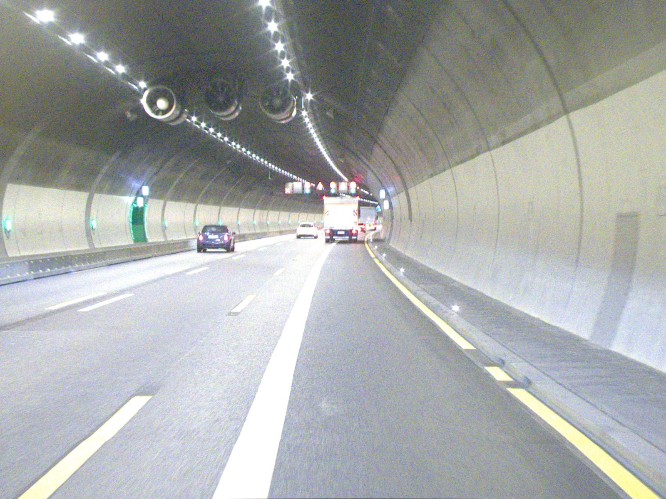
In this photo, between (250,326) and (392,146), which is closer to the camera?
(250,326)

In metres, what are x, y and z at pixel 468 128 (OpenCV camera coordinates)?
(3.27, -2.90, 34.25)

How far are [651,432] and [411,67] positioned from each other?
2652 cm

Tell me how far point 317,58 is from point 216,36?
3861 mm

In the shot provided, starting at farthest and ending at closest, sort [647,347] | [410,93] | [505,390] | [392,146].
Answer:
[392,146] → [410,93] → [647,347] → [505,390]

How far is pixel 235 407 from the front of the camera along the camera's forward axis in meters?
12.1

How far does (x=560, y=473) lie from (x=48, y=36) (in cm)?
3733

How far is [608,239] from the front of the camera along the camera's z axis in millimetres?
18557

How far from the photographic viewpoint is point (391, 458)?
30.9 feet

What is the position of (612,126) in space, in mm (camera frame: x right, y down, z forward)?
(3500, -1538, 17860)

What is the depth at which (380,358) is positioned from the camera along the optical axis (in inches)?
661

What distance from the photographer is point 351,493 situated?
324 inches

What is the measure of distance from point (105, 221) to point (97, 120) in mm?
15695

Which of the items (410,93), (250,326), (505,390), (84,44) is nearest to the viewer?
(505,390)

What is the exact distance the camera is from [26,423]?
10944 mm

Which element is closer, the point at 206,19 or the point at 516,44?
the point at 516,44

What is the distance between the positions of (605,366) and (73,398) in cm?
546

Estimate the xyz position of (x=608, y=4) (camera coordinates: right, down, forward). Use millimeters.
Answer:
(3008, -2666, 15560)

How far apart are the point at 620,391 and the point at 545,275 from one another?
11.2 m

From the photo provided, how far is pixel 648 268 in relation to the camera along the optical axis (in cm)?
1599

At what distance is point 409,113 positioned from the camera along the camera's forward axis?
46448 millimetres

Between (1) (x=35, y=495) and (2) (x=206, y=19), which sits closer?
(1) (x=35, y=495)

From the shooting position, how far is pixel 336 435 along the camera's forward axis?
10708 mm
